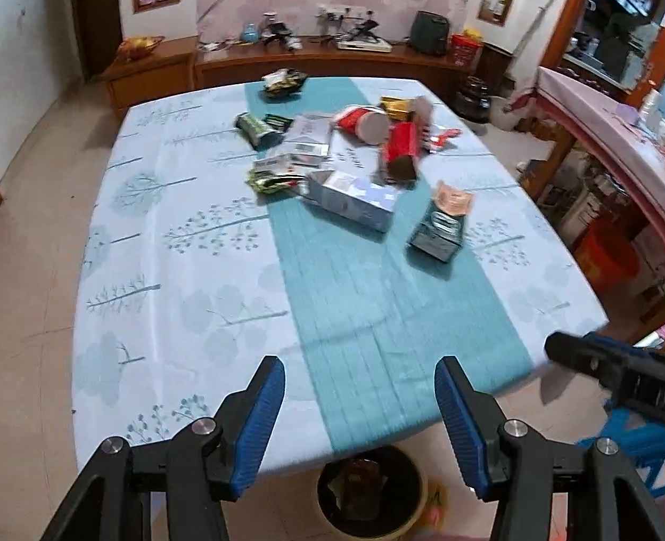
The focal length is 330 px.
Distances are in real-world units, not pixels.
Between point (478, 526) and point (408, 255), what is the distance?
2.889 feet

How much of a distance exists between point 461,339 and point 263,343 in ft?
0.63

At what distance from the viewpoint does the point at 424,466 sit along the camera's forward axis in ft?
2.55

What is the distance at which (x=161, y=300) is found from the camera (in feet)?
0.98

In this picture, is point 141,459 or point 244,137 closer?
point 141,459

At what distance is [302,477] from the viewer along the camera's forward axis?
0.75 meters

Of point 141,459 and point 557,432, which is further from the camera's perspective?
point 557,432

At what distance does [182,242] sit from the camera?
1.124 feet

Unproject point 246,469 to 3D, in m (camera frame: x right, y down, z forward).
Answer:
(-0.024, 0.053, 0.074)

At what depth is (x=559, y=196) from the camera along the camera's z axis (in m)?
1.36

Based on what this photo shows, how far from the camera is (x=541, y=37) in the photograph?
1548mm

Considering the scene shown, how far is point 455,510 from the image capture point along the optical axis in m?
0.70

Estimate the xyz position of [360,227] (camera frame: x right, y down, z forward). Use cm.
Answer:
(3.2, -5.0, 37.9)

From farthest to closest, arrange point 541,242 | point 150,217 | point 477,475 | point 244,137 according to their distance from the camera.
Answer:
point 244,137, point 541,242, point 150,217, point 477,475

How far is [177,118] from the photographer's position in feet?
1.62

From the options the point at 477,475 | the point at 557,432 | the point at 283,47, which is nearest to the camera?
the point at 477,475

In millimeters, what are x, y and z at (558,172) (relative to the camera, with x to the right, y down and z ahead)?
(1120, -502, 1303)

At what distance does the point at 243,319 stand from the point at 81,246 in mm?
1283

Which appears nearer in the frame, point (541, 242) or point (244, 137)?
point (541, 242)

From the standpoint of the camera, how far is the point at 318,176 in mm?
373

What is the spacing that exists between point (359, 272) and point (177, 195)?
255 mm

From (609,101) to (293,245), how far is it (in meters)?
1.70

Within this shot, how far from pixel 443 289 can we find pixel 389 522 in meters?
0.59
